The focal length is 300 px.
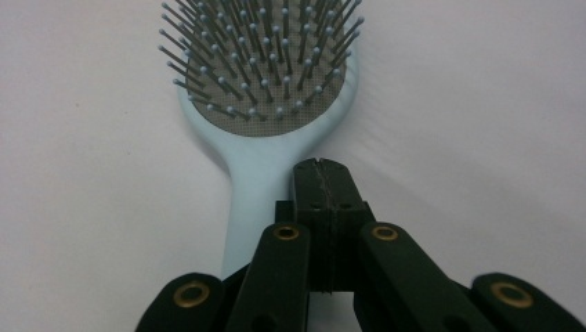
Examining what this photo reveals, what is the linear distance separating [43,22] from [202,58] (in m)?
0.11

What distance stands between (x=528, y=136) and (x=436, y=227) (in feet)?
0.20

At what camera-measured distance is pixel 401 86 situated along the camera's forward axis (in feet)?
0.44

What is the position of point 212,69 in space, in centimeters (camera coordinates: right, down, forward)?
(-2.7, -3.2, 10.0)

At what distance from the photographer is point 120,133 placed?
0.429 ft

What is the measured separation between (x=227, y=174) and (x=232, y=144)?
0.03 m

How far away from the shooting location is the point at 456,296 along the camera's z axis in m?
0.05

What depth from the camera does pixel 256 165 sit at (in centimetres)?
9.8

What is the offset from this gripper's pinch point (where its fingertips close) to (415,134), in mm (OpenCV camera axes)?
(44, -20, 16)

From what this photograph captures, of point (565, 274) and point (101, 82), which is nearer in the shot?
point (565, 274)

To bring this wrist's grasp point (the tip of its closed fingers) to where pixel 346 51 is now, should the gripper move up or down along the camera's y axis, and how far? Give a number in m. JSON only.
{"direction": "up", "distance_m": 0.044}

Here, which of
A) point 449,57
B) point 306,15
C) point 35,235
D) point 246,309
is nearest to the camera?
point 246,309

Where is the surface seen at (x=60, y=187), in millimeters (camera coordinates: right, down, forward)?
(-97, 9, 124)

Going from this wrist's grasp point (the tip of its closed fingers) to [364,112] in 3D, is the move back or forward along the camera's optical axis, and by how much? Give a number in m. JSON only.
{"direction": "forward", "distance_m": 0.019}

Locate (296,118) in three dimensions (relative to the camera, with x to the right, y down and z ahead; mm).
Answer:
(1, -16, 99)

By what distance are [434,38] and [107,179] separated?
16.1 cm

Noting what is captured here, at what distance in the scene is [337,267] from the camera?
0.250ft

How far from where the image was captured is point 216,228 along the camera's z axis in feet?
0.40

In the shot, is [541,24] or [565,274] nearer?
[565,274]

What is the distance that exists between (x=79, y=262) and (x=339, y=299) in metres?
0.10

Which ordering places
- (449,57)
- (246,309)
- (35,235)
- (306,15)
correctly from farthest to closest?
1. (449,57)
2. (35,235)
3. (306,15)
4. (246,309)

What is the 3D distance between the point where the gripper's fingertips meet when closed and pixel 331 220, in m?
0.04

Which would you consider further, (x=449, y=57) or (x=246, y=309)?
(x=449, y=57)

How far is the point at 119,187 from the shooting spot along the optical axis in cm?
12.5

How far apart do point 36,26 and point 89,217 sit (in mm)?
102

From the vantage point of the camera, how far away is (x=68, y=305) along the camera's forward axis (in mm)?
111

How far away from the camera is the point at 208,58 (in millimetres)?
101
